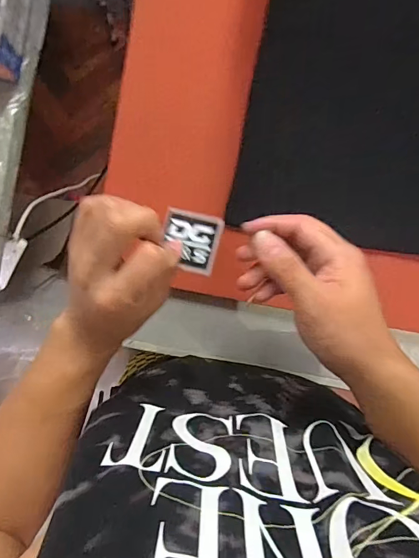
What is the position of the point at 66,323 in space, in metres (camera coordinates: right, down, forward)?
(-0.118, 0.038, 0.325)

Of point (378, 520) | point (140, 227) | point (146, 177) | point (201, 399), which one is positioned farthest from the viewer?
point (146, 177)

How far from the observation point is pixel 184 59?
46.4 cm

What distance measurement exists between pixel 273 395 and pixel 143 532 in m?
0.205

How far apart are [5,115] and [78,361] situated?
17.12 inches

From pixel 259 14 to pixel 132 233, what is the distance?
328 mm

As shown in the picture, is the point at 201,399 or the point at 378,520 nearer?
the point at 378,520

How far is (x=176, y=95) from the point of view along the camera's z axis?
465 mm

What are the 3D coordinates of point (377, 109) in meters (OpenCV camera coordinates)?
(0.211, -0.214, 0.593)

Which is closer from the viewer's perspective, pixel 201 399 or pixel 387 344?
pixel 387 344

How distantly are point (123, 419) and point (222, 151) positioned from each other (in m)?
0.304

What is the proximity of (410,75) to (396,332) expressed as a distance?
1.037 ft

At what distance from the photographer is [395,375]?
28.7 centimetres

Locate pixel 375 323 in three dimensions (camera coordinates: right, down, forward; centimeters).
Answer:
(10.8, 3.2, 29.1)

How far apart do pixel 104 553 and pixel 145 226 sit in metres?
0.187

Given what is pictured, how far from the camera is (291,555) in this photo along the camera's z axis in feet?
0.647

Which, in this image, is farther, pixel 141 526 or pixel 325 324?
pixel 325 324

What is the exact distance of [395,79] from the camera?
22.84 inches

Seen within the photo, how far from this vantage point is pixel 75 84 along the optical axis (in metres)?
1.400

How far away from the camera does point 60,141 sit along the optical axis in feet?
4.766

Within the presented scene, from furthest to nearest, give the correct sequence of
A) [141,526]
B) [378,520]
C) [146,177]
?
[146,177]
[378,520]
[141,526]

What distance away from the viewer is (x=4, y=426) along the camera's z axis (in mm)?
306

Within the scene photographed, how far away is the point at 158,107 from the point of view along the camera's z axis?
0.462 m
